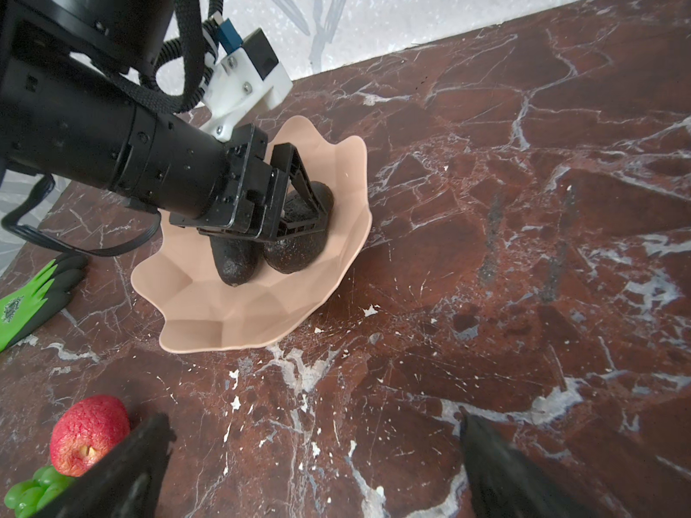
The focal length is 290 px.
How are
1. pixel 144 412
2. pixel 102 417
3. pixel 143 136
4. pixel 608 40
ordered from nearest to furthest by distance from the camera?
pixel 143 136 → pixel 102 417 → pixel 144 412 → pixel 608 40

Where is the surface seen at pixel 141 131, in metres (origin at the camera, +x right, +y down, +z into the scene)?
(-0.112, -0.065, 0.148)

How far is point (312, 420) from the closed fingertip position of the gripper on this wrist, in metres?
0.155

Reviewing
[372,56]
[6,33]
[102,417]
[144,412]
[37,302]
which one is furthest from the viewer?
[372,56]

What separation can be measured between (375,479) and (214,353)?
0.179 m

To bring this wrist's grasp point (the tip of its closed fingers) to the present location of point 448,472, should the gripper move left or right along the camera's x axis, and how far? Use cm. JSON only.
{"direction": "right", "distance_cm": 7.8}

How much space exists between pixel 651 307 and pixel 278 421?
274mm

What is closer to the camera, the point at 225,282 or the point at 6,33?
the point at 6,33

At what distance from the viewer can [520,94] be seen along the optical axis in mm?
345

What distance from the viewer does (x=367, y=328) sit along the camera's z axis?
25.7 centimetres

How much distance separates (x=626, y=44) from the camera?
34.0 centimetres

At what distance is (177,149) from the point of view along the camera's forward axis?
0.164m

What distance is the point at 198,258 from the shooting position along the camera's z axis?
0.315 meters

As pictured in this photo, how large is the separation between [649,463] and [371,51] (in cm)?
54.9

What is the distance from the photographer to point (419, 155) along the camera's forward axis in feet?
1.117

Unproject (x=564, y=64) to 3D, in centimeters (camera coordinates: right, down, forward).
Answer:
(23.5, -19.8, 35.1)

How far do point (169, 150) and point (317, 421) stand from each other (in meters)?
0.209

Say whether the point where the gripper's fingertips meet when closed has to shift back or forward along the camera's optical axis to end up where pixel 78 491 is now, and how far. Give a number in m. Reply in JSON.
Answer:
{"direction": "back", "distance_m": 0.037}

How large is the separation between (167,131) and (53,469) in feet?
0.994

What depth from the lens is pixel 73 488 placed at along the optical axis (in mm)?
57

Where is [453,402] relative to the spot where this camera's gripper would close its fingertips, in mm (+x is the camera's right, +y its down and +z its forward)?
(87, 44, 123)

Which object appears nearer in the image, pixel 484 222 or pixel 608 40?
pixel 484 222

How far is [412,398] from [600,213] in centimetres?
20.4

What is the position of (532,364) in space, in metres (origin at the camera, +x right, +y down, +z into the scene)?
(0.126, 0.068, 0.217)

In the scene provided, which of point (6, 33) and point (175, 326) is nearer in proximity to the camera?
point (6, 33)

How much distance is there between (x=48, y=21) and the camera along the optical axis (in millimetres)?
108

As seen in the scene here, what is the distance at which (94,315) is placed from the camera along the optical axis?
35.5 cm
